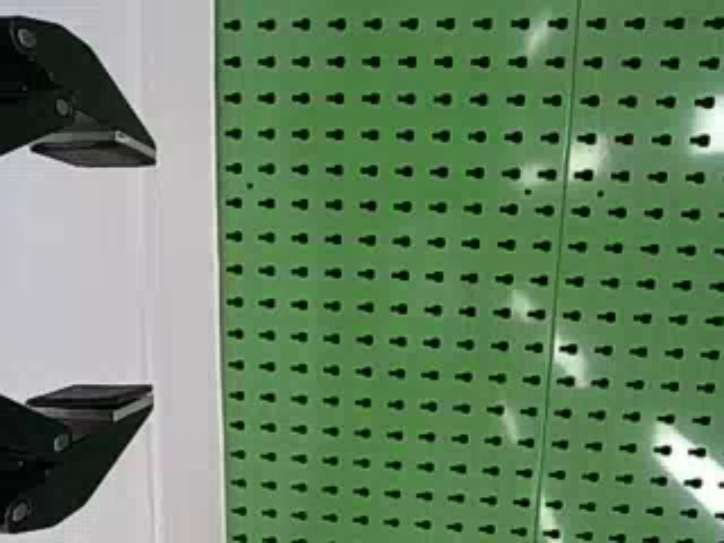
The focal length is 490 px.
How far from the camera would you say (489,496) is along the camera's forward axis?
743 mm

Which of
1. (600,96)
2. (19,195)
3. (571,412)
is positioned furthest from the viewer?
(571,412)

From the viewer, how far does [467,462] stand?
74.1 cm

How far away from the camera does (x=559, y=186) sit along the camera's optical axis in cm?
68.0

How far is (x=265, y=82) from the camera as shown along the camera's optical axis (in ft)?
2.292

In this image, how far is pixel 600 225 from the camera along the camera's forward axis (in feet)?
2.237

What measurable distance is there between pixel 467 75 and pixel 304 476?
0.647 meters

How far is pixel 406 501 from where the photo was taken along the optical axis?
75.6cm

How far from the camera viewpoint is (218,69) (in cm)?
70.1

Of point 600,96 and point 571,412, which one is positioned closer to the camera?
point 600,96

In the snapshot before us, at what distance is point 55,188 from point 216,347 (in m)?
0.340

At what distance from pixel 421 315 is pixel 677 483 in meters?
0.456

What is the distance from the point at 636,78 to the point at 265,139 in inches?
20.36

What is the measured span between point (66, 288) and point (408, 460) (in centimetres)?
53.0

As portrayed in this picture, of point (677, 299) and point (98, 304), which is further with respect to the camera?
point (677, 299)

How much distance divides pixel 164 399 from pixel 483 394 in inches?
17.46

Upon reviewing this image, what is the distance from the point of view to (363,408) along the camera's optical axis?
29.43 inches

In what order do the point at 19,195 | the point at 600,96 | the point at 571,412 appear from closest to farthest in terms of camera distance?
the point at 19,195 < the point at 600,96 < the point at 571,412

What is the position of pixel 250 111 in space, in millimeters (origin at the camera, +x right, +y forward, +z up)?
(-161, 706, 230)

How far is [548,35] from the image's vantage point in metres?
0.656

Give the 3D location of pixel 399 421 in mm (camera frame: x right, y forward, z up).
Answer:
(57, 745, -230)

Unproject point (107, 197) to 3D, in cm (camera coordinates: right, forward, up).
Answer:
(-24.9, 47.8, 7.2)

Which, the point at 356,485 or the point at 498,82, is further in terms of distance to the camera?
the point at 356,485
